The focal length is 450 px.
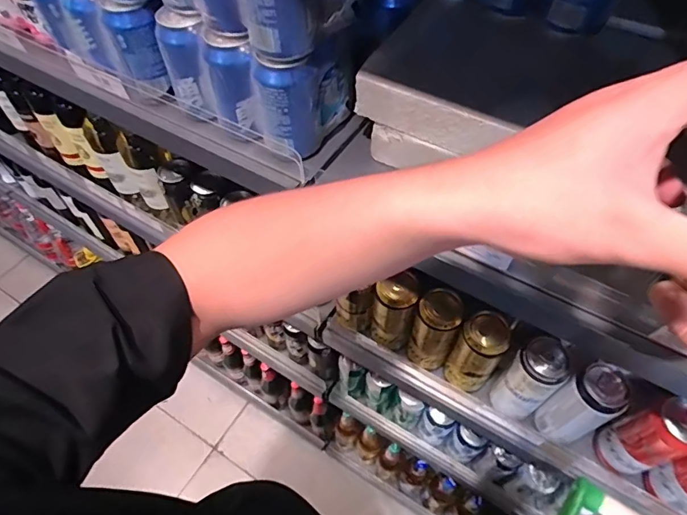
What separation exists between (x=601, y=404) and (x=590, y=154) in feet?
1.55

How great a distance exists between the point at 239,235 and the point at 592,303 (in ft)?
1.01

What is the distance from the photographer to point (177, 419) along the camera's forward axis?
1565 mm

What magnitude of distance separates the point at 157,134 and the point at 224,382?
46.46 inches

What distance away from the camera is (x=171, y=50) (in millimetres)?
491

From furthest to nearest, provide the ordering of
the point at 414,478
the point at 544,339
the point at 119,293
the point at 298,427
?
the point at 298,427, the point at 414,478, the point at 544,339, the point at 119,293

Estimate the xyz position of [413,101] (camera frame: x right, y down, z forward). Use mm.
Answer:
(66, -149, 431)

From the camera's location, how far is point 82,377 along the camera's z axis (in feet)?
0.85

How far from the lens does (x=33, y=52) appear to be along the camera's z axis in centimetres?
63.5

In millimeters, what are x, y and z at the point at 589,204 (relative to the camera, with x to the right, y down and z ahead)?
(100, -22, 184)

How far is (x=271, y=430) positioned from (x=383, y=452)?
0.53 metres

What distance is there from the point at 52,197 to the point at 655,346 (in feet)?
4.85

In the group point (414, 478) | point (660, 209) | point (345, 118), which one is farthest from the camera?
point (414, 478)

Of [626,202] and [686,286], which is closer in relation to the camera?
[626,202]

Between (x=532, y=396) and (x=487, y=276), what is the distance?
0.26 metres

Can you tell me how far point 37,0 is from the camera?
1.790 ft

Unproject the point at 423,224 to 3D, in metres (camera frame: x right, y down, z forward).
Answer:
(0.039, -0.016, 0.223)

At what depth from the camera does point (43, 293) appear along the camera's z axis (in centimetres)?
29.5

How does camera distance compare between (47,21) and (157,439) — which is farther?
(157,439)

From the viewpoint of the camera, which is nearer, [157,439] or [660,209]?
[660,209]

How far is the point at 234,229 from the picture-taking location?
1.005 ft

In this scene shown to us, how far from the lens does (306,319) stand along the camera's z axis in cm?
79.7

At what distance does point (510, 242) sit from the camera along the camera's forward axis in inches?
7.91
